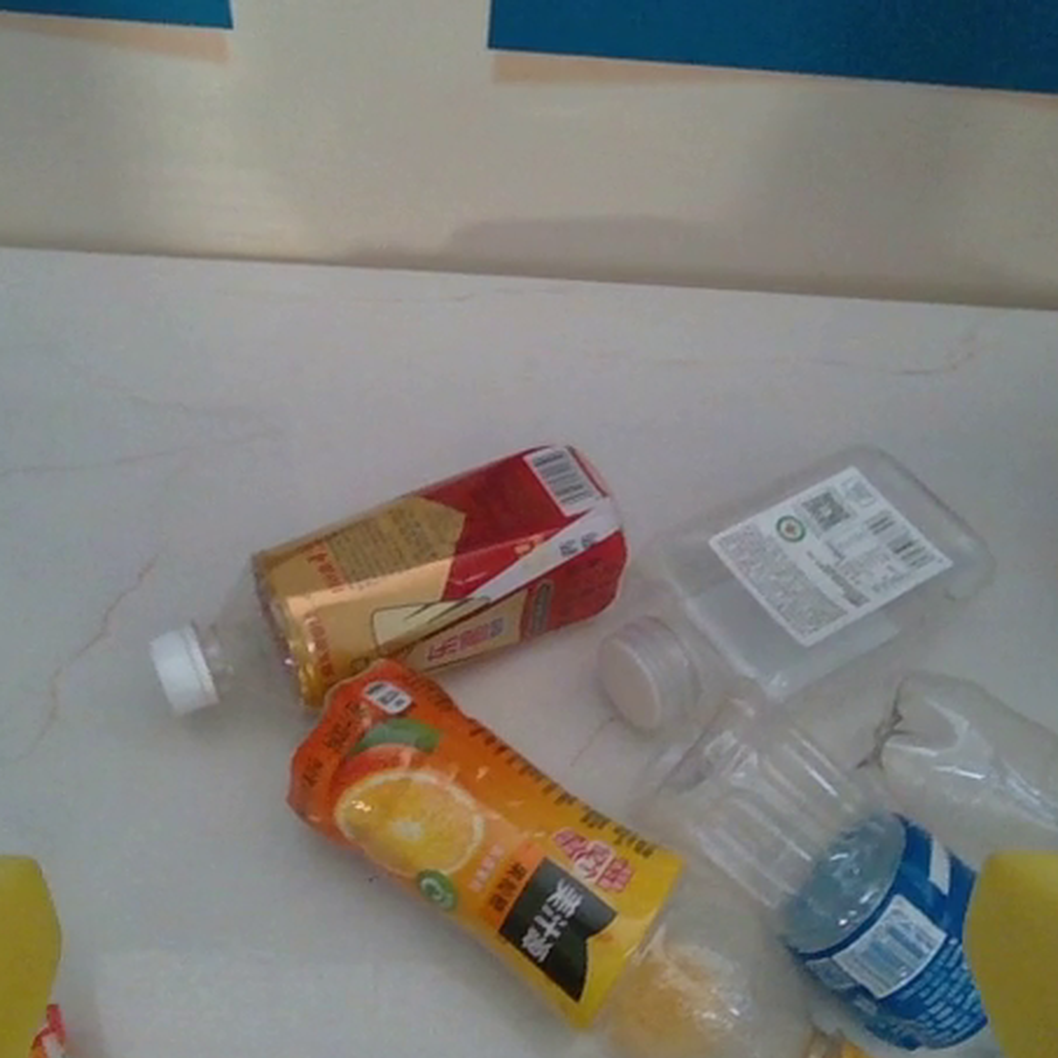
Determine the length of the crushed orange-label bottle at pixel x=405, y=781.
About 0.119 m.
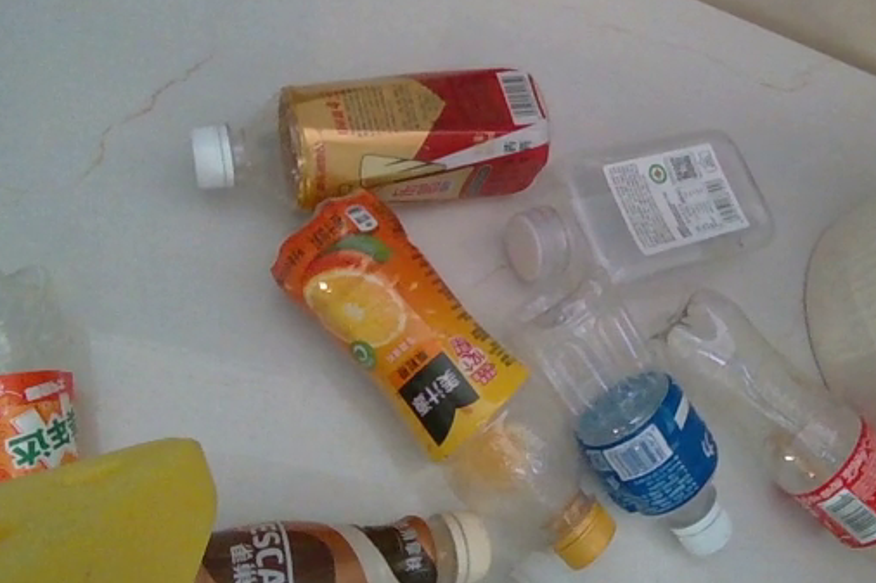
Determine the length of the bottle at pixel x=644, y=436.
About 0.156 m.
